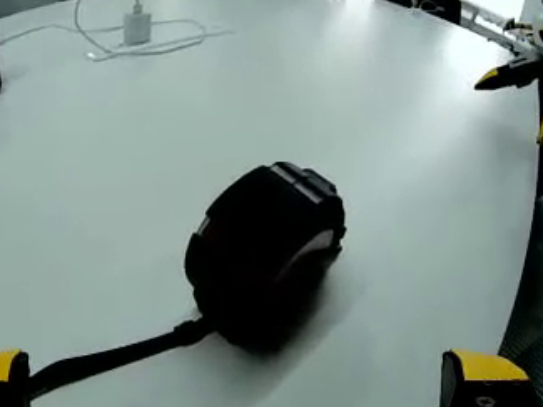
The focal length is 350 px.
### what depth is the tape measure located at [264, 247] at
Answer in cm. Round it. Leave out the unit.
15

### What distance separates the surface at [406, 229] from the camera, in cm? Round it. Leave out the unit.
28

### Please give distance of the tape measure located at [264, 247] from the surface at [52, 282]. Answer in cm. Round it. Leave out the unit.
14

